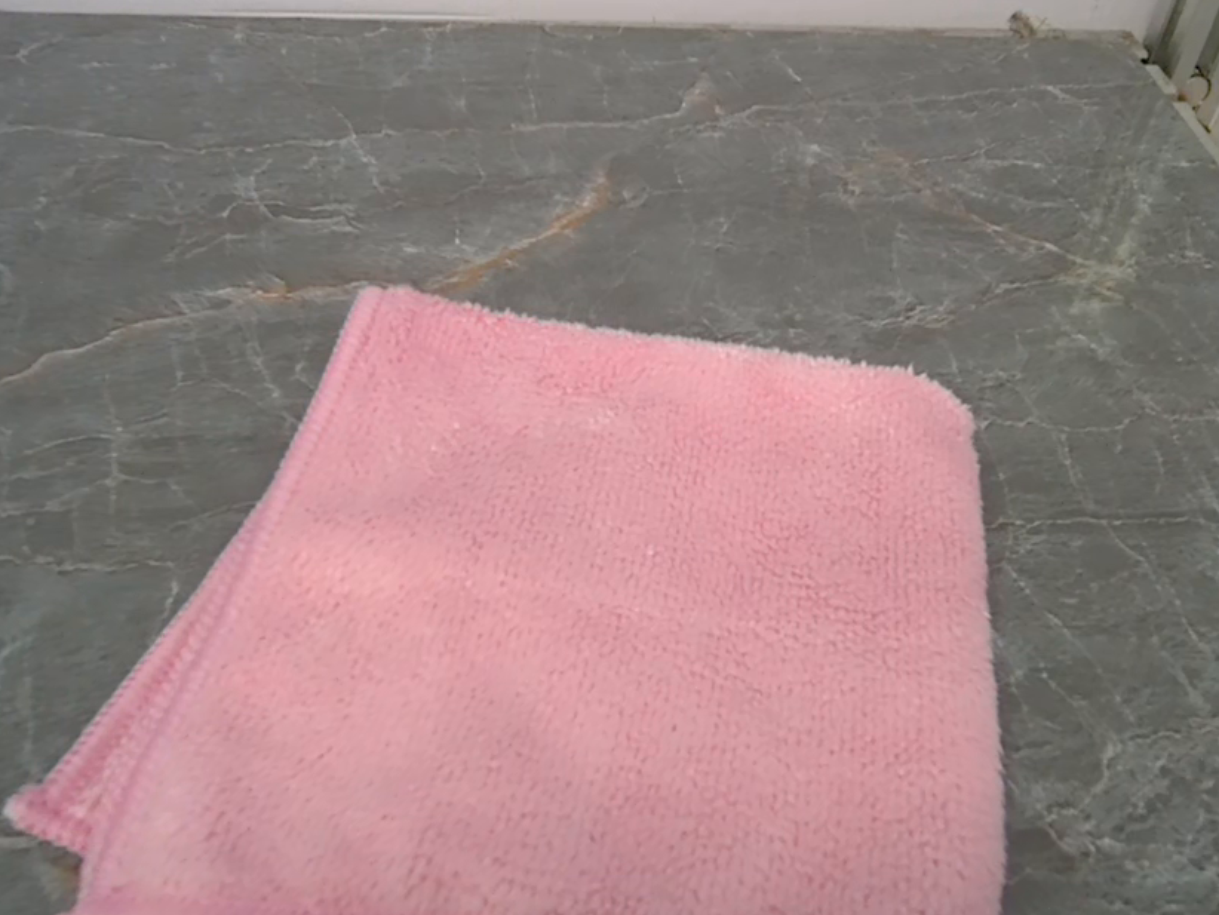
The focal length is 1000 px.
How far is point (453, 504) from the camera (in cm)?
21.9
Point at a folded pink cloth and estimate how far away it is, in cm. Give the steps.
Location: (583, 688)
Endpoints: (192, 595), (1001, 767)
Apparent size = √((1001 - 192)² + (767 - 595)²) = 827 px
Real size ≈ 16.4 cm
Depth = focal length · real size / apparent size = 1000 · 16.4 / 827 = 19.8 cm
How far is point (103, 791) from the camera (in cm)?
17.9
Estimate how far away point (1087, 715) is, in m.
0.205
